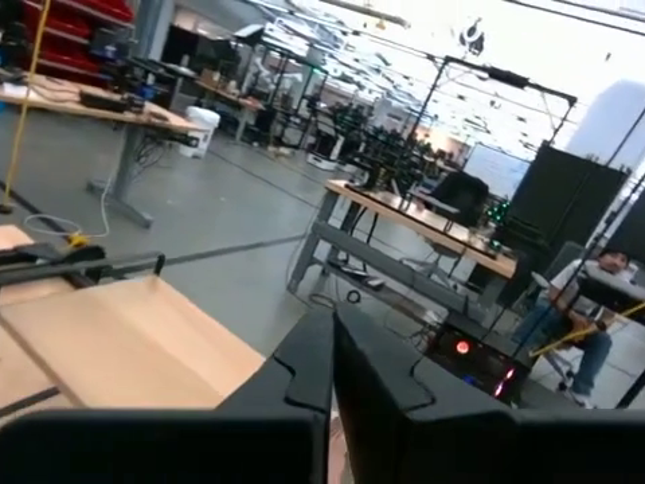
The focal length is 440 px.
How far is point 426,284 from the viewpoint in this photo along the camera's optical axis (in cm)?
263.2

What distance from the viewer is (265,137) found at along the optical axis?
5691mm

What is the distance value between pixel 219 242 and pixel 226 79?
2949mm

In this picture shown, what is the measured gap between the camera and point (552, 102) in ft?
10.874

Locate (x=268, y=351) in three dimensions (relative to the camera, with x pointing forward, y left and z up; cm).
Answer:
(227.0, 29.2, -58.1)

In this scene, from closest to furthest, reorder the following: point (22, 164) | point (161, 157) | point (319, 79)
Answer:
point (22, 164)
point (161, 157)
point (319, 79)

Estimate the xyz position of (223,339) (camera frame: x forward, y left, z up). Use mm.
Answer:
(486, 114, -112)

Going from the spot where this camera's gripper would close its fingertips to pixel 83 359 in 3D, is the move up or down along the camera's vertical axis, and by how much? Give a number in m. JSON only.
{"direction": "down", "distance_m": 0.087}

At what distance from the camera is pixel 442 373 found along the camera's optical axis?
0.068 meters

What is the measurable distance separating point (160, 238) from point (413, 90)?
337.0 cm

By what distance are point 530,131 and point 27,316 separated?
4.446m

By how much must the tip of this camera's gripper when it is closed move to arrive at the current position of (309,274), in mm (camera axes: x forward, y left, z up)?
(3260, 109, -238)

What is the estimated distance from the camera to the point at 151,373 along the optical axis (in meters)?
0.390

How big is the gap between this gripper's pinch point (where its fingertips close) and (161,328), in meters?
0.396

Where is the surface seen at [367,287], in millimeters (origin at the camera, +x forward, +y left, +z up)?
(2962, -296, -306)

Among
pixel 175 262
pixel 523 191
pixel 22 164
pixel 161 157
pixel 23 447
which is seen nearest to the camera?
pixel 23 447

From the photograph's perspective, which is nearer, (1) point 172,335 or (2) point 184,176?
(1) point 172,335

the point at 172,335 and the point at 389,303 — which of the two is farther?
the point at 389,303

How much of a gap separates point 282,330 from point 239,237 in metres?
1.242

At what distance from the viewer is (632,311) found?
8.059 ft

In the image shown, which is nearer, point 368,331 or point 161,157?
point 368,331

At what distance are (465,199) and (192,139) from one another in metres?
2.130

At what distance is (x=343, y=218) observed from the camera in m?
3.306

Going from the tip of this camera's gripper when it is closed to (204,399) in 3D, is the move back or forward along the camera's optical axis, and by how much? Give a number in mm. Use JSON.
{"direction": "forward", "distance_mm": 281}

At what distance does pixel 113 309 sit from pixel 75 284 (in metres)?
0.306

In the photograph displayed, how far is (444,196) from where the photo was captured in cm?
319.1

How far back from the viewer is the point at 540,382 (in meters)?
3.232
